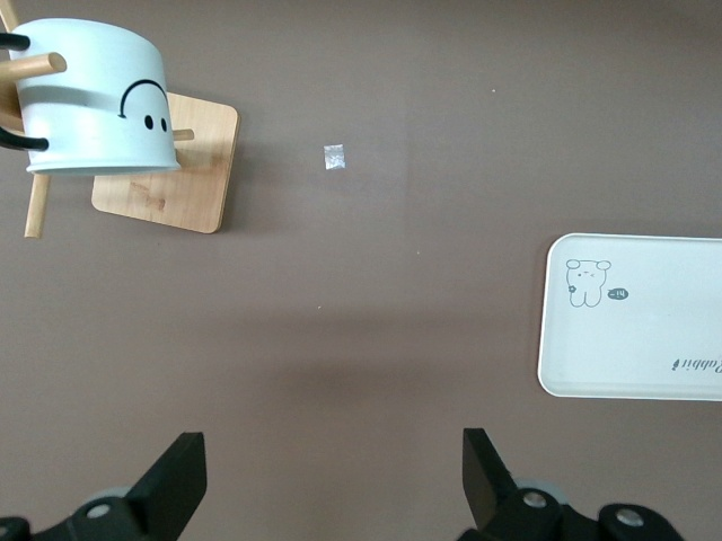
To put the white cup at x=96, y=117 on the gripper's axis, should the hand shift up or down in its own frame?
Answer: Up.
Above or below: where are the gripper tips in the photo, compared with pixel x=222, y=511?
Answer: Above.
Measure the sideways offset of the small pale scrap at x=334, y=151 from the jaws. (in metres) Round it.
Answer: 0.03 m to the left.
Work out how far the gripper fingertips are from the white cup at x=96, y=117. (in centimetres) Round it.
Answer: 25 cm.
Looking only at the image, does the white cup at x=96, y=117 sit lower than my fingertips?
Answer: No.
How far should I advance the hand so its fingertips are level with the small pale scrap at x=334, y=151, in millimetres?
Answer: 406 mm.
